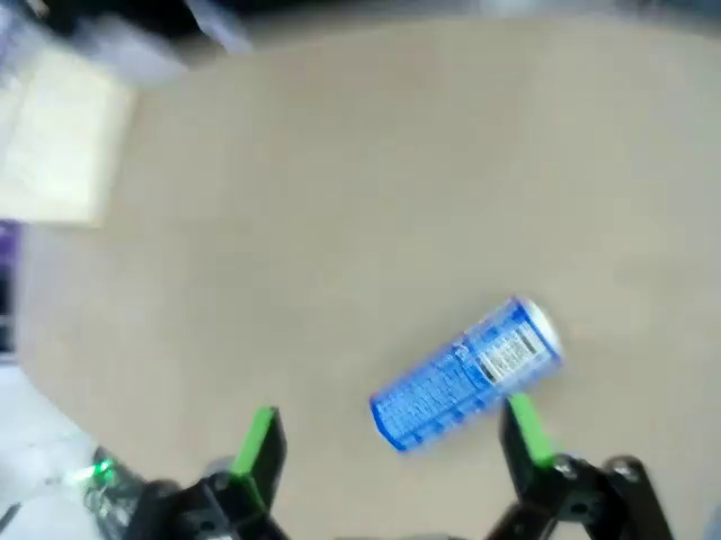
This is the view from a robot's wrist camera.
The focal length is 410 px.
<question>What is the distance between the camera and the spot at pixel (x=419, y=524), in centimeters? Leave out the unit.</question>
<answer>29.8</answer>
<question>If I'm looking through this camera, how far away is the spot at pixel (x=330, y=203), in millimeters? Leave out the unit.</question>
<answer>347</answer>
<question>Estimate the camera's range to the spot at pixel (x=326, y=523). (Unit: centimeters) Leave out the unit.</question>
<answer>34.1</answer>
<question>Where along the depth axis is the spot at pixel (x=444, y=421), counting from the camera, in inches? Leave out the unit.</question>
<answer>9.1</answer>
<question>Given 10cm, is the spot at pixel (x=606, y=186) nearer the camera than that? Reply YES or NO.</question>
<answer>NO.</answer>
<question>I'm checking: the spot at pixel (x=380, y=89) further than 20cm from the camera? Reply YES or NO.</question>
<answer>YES.</answer>
